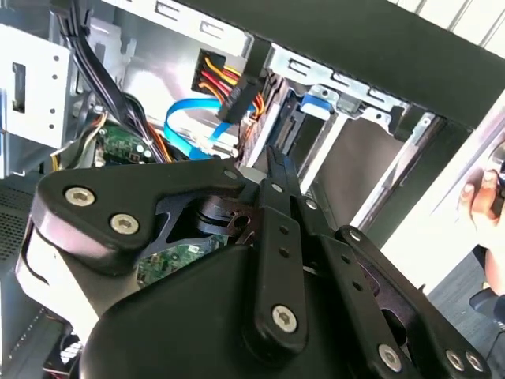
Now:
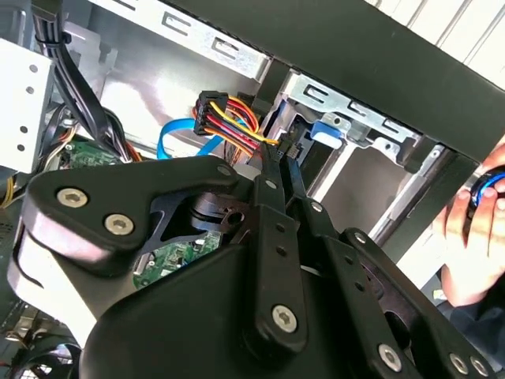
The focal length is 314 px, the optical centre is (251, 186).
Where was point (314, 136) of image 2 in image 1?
[303, 109]
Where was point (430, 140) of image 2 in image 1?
[418, 108]
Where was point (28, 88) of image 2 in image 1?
[54, 75]
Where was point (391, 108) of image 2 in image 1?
[373, 78]
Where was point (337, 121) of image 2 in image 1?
[325, 93]
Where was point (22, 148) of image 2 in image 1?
[52, 127]
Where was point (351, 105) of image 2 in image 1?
[334, 76]
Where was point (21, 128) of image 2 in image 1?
[51, 110]
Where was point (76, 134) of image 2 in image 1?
[107, 120]
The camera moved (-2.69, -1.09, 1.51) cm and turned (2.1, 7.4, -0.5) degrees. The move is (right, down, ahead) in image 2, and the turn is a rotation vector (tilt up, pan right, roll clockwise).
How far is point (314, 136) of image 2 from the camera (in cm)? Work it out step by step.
Match in image 1: (303, 109)
Lens distortion: small
Corrected for the turn = (303, 109) rotated by (-2.1, -7.4, 0.5) degrees = (262, 122)
Parallax in x = 262 − 314 = -52 px
Pixels from centre = 262 − 251 = 11 px
Depth = (focal length × move right − pixels from centre × move ahead) / parallax = (314 × (-2.69) − 11 × 1.51) / (-52) = (-844.66 − 16.61) / (-52) = -861.27 / (-52) = 16.6 cm
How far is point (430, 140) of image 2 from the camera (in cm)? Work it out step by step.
Match in image 1: (418, 108)
Lens distortion: small
Corrected for the turn = (418, 108) rotated by (-2.1, -7.4, 0.5) degrees = (369, 125)
Parallax in x = 369 − 430 = -61 px
Pixels from centre = 369 − 251 = 118 px
Depth = (focal length × move right − pixels from centre × move ahead) / parallax = (314 × (-2.69) − 118 × 1.51) / (-61) = (-844.66 − 178.18) / (-61) = -1022.84 / (-61) = 16.8 cm
